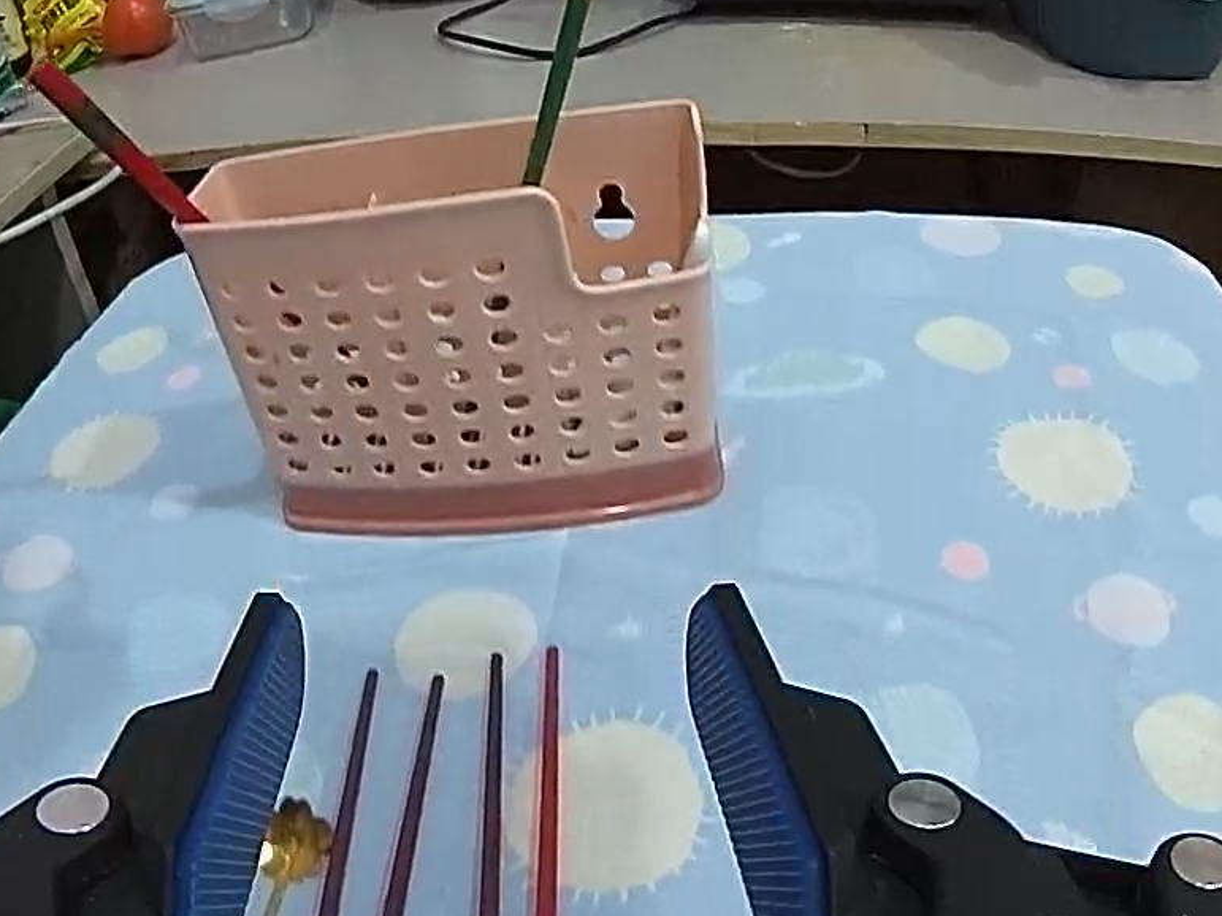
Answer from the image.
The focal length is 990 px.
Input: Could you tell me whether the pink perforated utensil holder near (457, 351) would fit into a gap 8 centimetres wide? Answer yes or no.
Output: No.
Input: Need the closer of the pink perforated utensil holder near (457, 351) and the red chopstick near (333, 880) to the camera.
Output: red chopstick
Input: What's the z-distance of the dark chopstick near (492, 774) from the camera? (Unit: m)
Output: 0.30
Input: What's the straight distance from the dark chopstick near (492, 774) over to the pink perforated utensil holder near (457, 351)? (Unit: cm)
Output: 15
